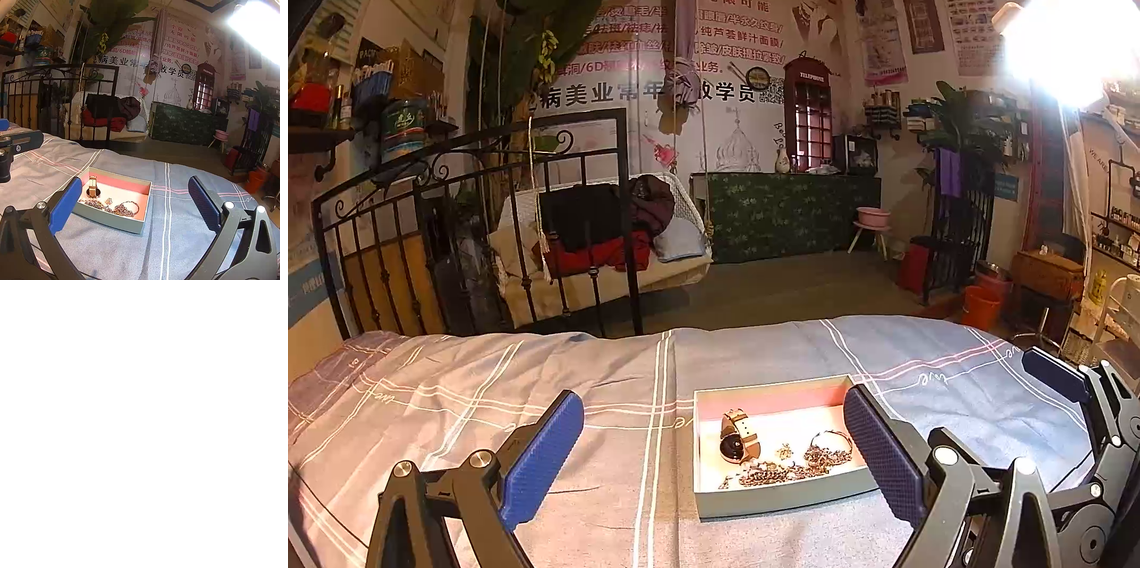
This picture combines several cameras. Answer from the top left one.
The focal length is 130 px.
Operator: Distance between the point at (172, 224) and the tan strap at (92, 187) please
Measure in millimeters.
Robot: Roughly 218 mm.
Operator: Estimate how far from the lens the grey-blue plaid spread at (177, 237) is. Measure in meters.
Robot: Looks like 0.232 m.
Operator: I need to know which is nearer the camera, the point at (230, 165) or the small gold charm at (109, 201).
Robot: The small gold charm at (109, 201).
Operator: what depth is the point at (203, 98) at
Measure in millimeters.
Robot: About 2905 mm.
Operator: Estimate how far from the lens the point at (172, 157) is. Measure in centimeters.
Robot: Depth: 195.9 cm.
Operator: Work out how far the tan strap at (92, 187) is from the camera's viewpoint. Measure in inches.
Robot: Roughly 11.9 in from the viewpoint.
